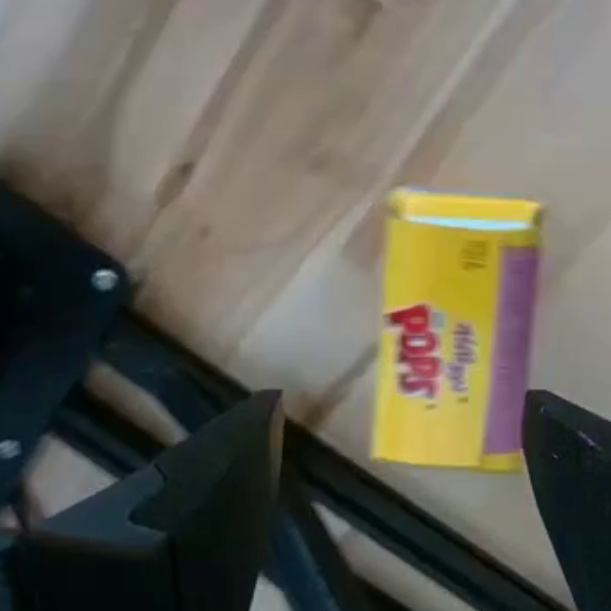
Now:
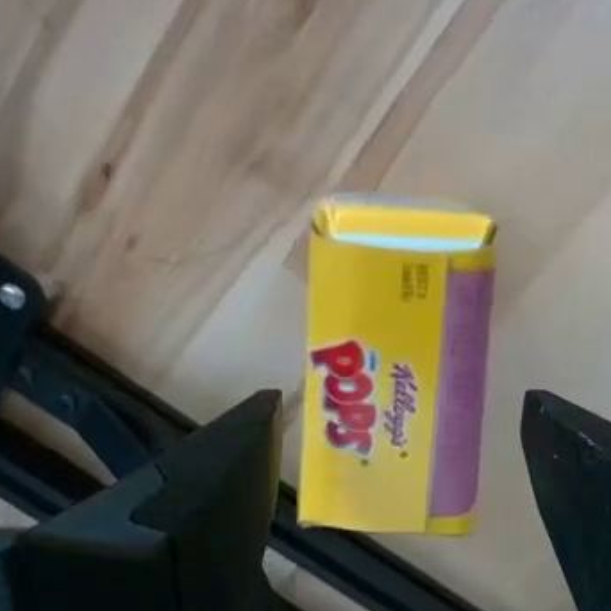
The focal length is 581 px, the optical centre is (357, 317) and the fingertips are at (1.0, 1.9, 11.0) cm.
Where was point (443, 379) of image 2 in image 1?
[497, 337]
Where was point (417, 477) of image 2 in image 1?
[474, 420]
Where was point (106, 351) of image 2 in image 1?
[181, 331]
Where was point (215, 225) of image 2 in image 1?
[280, 218]
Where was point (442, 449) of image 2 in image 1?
[495, 396]
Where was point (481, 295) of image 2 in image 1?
[530, 267]
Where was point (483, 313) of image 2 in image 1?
[532, 282]
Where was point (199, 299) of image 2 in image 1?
[264, 284]
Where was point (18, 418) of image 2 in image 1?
[107, 388]
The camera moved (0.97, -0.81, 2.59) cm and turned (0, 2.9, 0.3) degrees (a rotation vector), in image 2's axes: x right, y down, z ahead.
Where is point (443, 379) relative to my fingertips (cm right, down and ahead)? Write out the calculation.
Same point in image 1: (497, 337)
Lens distortion: small
Corrected for the turn = (497, 337) rotated by (0, -2.9, -0.3) degrees = (466, 336)
Parallax in y = 336 − 379 = -43 px
Pixels from centre = 336 − 317 = 19 px
Depth = (focal length × move down − pixels from centre × move ahead) ÷ parallax = (581 × (-0.81) − 19 × 2.59) ÷ (-43) = (-470.61 − 49.21) ÷ (-43) = -519.82 ÷ (-43) = 12.1 cm
Right of the camera = (x − centre x) × depth ÷ focal length = (443 − 357) × 12.1 ÷ 581 = 1.8 cm
Down from the camera = (y − centre y) × depth ÷ focal length = (379 − 317) × 12.1 ÷ 581 = 1.3 cm
Offset = (right, down, depth) − fingertips = (1.8, 1.3, 12.1) − (1.0, 1.9, 11.0) = (0.8, -0.6, 1.1) cm
Between the fingers? maybe
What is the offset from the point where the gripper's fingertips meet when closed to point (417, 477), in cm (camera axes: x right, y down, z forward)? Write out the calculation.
Same point in image 1: (474, 420)
Lens distortion: small
Corrected for the turn = (474, 420) rotated by (0, -2.9, -0.3) degrees = (444, 419)
Parallax in y = 419 − 477 = -58 px
Pixels from centre = 419 − 317 = 102 px
Depth = (focal length × move down − pixels from centre × move ahead) ÷ parallax = (581 × (-0.81) − 102 × 2.59) ÷ (-58) = (-470.61 − 264.18) ÷ (-58) = -734.79 ÷ (-58) = 12.7 cm
Right of the camera = (x − centre x) × depth ÷ focal length = (417 − 357) × 12.7 ÷ 581 = 1.3 cm
Down from the camera = (y − centre y) × depth ÷ focal length = (477 − 317) × 12.7 ÷ 581 = 3.5 cm
Offset = (right, down, depth) − fingertips = (1.3, 3.5, 12.7) − (1.0, 1.9, 11.0) = (0.3, 1.6, 1.7) cm
Between the fingers? no
